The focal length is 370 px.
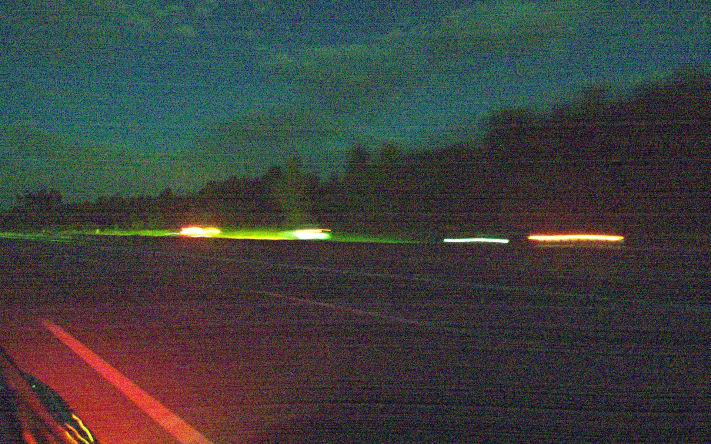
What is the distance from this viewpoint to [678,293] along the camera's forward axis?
713cm

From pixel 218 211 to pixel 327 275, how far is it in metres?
73.8

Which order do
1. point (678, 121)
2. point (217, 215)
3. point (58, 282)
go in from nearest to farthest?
1. point (58, 282)
2. point (678, 121)
3. point (217, 215)

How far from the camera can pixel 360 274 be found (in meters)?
11.1

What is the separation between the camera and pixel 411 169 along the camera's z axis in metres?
36.8

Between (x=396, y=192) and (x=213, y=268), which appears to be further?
(x=396, y=192)

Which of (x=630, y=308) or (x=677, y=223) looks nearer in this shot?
(x=630, y=308)

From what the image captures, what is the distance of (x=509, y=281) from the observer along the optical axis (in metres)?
9.15

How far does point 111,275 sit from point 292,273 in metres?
5.84

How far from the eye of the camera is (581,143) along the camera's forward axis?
89.3 ft

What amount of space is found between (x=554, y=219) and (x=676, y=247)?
2223 cm

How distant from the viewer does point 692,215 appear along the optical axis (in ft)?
80.9

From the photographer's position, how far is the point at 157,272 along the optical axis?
12.4 meters

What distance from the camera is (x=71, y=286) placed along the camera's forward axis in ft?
31.7

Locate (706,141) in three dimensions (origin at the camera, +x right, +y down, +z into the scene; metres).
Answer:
(21.02, -4.55, 21.77)

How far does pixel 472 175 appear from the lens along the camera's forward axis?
32420 mm

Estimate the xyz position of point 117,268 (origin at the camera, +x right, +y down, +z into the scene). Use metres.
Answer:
(-8.65, 1.72, 13.75)

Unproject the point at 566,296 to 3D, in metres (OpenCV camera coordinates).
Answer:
(4.23, 1.45, 7.23)

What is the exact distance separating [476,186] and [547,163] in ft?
24.5

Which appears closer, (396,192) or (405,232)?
(405,232)

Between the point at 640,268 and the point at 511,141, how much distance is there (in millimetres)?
24668

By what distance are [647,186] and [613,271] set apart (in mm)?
29013

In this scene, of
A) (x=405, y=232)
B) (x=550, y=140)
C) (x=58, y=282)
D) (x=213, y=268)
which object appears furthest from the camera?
(x=405, y=232)
